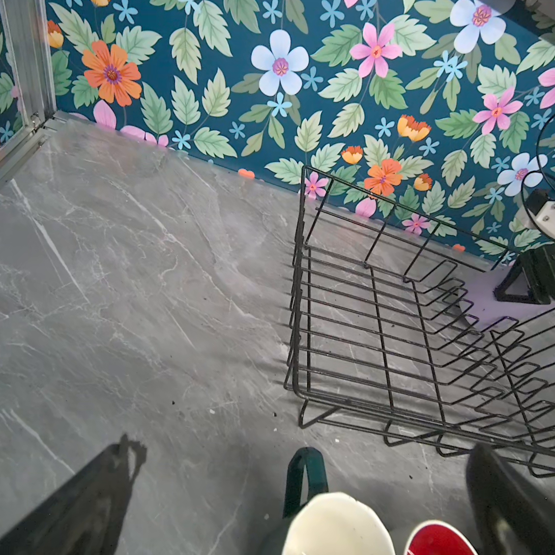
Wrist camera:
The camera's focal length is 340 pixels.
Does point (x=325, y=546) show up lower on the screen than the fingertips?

Yes.

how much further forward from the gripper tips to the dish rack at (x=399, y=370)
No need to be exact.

About 30 cm.

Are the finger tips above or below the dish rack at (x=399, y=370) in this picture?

Below.

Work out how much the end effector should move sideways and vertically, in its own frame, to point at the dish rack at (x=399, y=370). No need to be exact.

14 cm right, 24 cm down.

